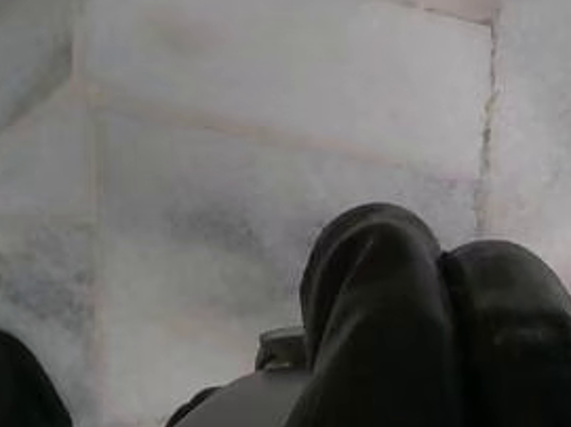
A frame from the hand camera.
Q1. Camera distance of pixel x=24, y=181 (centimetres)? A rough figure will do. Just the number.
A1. 66

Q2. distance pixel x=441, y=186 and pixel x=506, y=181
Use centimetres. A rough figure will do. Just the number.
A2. 5

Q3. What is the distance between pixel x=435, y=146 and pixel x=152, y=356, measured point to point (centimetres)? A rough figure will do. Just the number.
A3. 26

